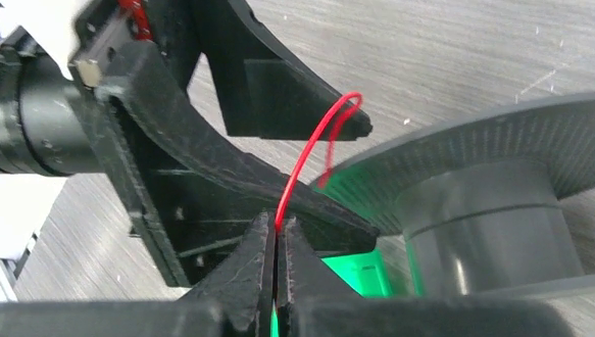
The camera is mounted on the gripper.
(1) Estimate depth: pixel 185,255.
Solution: Roughly 16.5cm from the viewpoint.
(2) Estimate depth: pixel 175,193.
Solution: Roughly 15.4cm from the viewpoint.
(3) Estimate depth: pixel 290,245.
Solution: Roughly 11.4cm from the viewpoint.
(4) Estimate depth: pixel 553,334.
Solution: Roughly 3.4cm from the viewpoint.
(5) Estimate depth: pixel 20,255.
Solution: Roughly 75.5cm from the viewpoint.
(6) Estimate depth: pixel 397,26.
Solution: Roughly 41.9cm from the viewpoint.
